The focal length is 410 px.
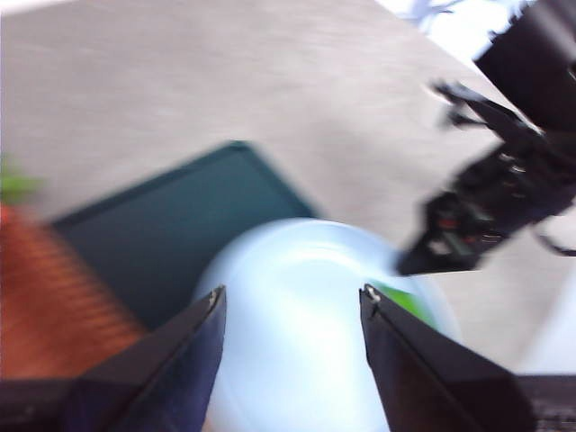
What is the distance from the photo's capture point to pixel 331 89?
631 mm

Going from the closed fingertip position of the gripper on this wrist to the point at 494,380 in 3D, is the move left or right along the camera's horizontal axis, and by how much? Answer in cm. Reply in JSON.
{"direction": "right", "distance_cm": 3.1}

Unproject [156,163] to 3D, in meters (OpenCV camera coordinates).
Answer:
(-0.161, -0.062, 0.475)

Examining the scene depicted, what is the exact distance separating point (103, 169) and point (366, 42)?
50.8cm

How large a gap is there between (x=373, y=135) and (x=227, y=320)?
13.71 inches

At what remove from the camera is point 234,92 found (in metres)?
0.575

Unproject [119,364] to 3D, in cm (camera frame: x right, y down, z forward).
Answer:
(-3.6, 3.0, 8.3)

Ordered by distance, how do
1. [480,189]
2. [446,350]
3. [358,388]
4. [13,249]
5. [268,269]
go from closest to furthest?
[446,350], [480,189], [13,249], [358,388], [268,269]

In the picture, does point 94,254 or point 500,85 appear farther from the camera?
point 94,254

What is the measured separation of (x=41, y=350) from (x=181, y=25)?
1.643ft

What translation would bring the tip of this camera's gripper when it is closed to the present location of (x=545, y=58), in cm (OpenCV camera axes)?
(14.5, -11.8, 10.4)

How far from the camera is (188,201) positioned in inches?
17.84

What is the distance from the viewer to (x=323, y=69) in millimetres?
655

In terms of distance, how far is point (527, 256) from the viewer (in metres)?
0.528

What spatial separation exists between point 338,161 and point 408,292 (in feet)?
0.647

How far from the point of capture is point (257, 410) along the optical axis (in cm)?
35.1

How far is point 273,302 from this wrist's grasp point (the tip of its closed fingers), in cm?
27.9

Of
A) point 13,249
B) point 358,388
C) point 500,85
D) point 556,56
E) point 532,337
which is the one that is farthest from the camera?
point 532,337

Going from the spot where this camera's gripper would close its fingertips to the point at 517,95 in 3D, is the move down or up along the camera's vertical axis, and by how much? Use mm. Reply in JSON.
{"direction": "up", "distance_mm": 102}

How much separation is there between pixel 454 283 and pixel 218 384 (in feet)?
0.943

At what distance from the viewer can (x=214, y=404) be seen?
0.344m

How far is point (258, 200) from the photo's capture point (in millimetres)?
476

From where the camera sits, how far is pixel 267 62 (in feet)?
2.070

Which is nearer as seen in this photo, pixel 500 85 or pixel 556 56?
pixel 556 56

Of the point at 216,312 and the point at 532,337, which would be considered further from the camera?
the point at 532,337

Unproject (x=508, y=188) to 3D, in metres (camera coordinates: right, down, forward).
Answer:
(0.150, -0.020, 0.290)

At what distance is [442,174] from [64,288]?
0.482 m
